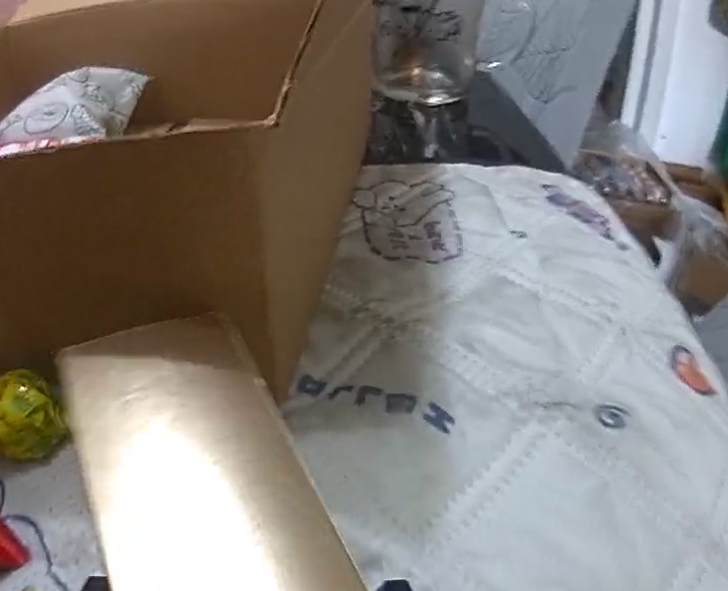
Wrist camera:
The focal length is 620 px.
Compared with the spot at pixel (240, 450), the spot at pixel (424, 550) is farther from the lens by 21 mm.
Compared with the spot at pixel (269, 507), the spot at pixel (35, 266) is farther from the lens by 39 mm.
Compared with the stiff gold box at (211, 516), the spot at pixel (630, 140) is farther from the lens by 1658 mm.
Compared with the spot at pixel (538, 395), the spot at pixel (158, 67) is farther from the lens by 162 mm.
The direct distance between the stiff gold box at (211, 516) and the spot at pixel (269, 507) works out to 11 mm.
